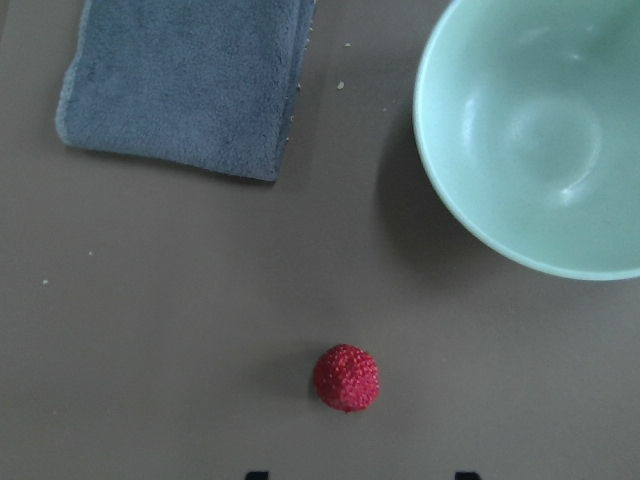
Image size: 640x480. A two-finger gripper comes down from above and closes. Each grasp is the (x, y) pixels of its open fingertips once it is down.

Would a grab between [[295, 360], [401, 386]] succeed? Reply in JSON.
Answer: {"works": true}

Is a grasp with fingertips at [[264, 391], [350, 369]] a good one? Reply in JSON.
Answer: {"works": false, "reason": "finger_hits_object"}

